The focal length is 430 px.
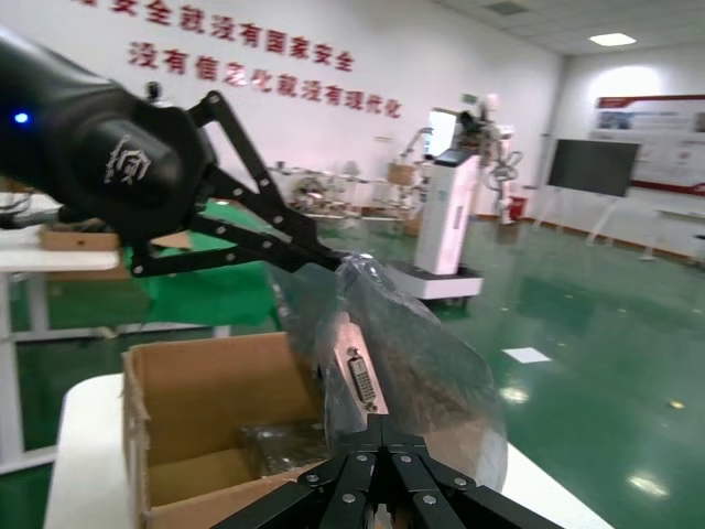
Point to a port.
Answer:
(357, 380)

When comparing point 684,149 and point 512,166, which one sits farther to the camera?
point 684,149

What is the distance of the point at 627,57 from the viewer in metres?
6.304

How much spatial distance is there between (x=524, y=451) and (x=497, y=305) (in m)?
1.888

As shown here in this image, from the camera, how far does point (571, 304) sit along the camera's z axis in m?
3.828

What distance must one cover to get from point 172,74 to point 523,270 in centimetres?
493.1

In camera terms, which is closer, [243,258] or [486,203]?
[243,258]

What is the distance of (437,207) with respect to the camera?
315.3 cm

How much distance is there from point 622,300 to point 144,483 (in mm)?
4765

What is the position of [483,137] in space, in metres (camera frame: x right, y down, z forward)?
(0.935, -0.949, 3.139)

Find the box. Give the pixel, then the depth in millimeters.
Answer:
(210,387), 529 millimeters

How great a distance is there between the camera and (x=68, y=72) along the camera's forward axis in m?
0.220

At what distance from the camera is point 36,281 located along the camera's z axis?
206.6 cm

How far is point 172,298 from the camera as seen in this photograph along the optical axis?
4.222 ft

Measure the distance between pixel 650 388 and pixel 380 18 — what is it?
19.316 feet

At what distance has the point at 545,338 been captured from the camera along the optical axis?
9.873 feet

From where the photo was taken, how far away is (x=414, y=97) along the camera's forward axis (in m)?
6.765

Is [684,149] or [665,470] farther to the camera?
[684,149]

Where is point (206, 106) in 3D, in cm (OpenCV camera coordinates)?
(-8.3, -9.0, 23.9)
